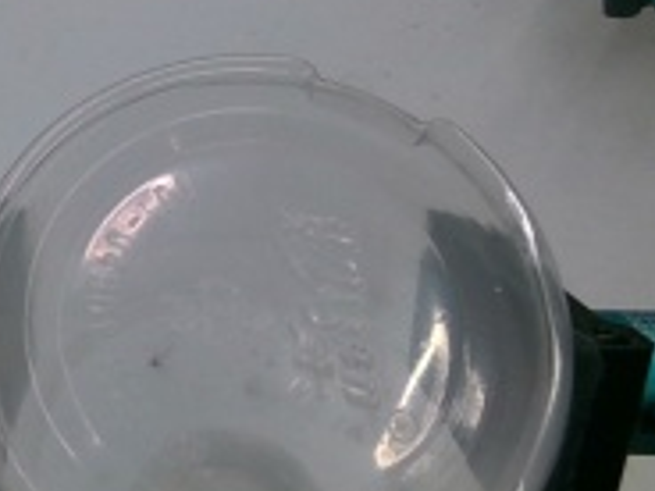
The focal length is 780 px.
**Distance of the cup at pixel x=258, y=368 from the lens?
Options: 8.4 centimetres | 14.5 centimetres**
8.4 centimetres

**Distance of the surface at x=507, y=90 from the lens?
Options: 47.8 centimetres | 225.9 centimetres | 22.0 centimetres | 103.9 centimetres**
47.8 centimetres

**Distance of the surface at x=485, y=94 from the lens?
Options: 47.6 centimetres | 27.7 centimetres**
47.6 centimetres

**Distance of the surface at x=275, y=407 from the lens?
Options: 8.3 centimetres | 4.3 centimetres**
8.3 centimetres

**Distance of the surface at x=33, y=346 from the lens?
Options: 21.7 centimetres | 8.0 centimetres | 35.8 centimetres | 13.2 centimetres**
8.0 centimetres

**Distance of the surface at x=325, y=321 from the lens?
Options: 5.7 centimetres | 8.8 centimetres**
8.8 centimetres

